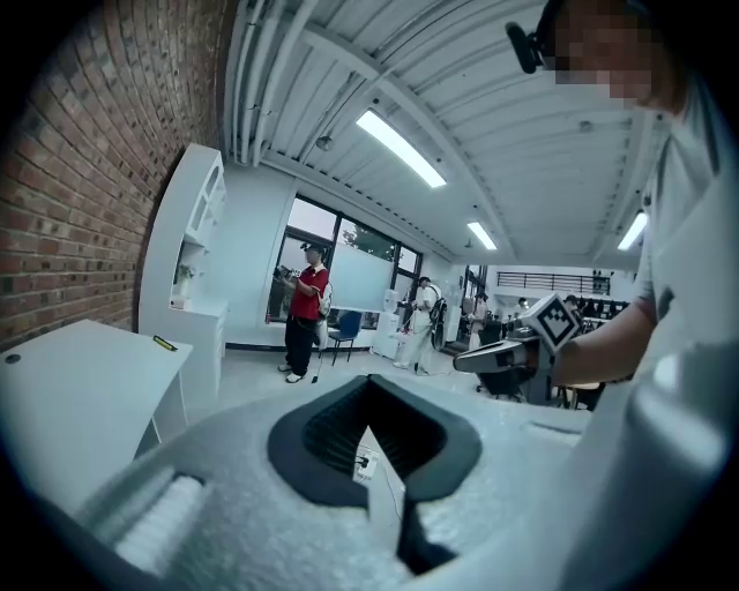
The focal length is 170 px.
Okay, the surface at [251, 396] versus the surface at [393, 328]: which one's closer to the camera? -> The surface at [251, 396].
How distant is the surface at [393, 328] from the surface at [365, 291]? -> About 95 cm.
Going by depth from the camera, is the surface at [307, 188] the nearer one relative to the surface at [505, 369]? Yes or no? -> No.
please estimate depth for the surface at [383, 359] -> About 317 cm.
